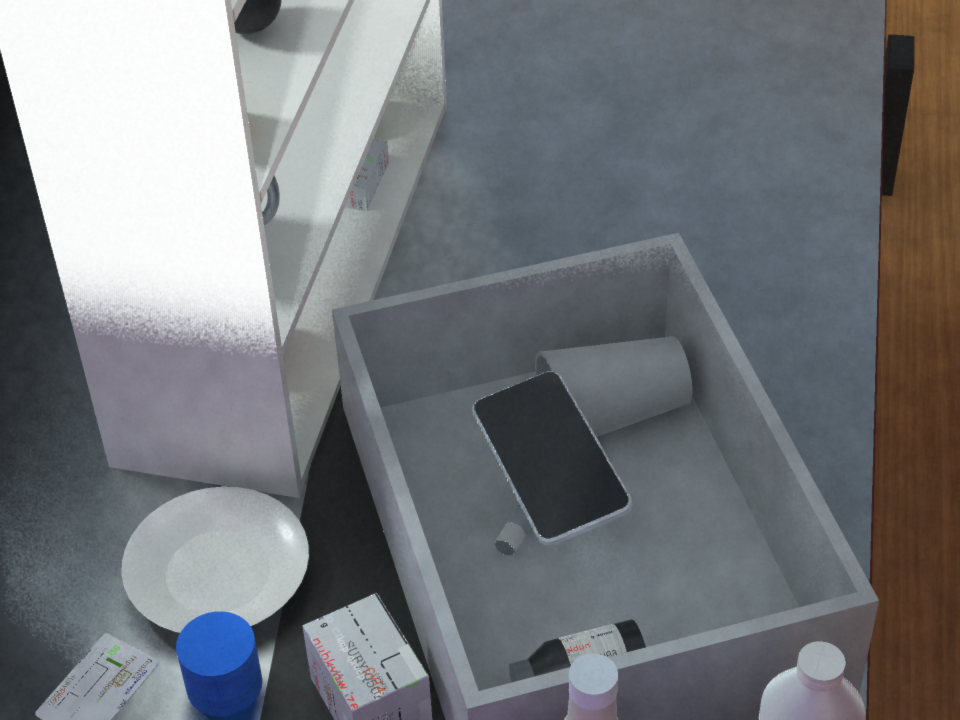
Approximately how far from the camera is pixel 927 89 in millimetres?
3102

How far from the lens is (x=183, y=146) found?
130.0 centimetres

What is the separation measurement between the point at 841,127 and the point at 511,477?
619mm

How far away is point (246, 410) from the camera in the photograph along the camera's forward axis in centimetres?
149.1

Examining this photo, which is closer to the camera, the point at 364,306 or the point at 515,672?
the point at 515,672

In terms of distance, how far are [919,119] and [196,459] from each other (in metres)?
1.831

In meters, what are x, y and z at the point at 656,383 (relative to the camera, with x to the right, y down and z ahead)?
(0.145, 0.019, 1.547)

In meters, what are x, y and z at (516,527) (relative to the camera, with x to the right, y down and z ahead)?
(0.029, 0.133, 1.502)

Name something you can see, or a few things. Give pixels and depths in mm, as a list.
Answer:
- phone (551, 458): 1462 mm
- plate (215, 557): 1512 mm

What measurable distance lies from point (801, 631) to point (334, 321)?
462 mm

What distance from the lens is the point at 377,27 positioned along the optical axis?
1.724 m

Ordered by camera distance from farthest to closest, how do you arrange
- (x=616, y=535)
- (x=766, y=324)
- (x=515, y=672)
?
1. (x=766, y=324)
2. (x=616, y=535)
3. (x=515, y=672)

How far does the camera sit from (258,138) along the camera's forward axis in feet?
4.507

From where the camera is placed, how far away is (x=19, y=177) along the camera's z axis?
1.848 m

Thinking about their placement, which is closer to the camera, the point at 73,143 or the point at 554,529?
the point at 73,143

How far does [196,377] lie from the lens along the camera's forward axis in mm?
1476

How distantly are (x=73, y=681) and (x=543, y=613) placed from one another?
36.3 cm

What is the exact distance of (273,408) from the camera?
1482 mm
